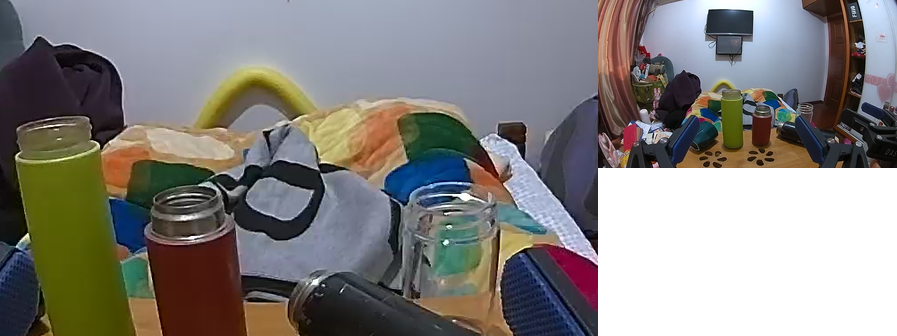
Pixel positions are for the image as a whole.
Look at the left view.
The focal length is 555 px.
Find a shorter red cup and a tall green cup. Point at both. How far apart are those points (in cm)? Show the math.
Shorter red cup: at (199, 281), depth ≈ 33.9 cm
Tall green cup: at (73, 242), depth ≈ 35.4 cm
Gap in the image plane ≈ 9.1 cm
Depth gap = 35.4 − 33.9 = 1.5 cm
Total distance = √(gap in the image plane² + depth gap²) = √(9.1² + 1.5²) = 9.2 cm
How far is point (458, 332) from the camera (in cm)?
28.2
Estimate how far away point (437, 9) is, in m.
1.80
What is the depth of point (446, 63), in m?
1.84
